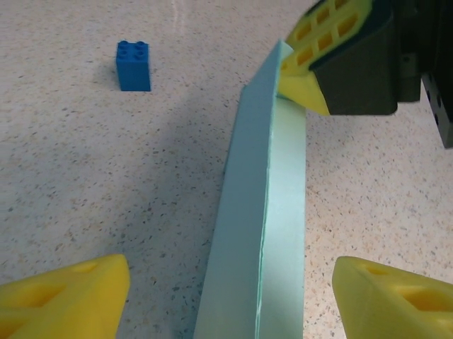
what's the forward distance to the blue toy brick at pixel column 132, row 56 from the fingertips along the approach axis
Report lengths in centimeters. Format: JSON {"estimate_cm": 22.8}
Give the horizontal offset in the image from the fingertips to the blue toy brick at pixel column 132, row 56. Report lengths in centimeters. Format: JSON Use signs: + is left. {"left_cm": 10.0}
